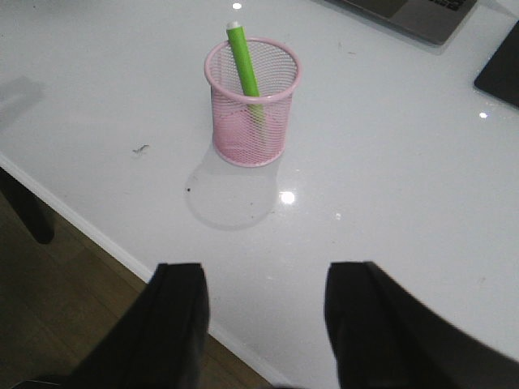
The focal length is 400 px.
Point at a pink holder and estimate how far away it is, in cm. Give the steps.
Location: (249, 125)
Opposite edges: (212, 107), (291, 97)
Apparent size = √((291 − 212)² + (107 − 97)²) = 80 px
Actual size ≈ 7.3 cm
Depth = focal length × actual size ÷ apparent size = 400 × 7.3 ÷ 80 = 36.5 cm
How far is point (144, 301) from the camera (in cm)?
9.4
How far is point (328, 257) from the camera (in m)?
0.37
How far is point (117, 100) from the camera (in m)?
0.47
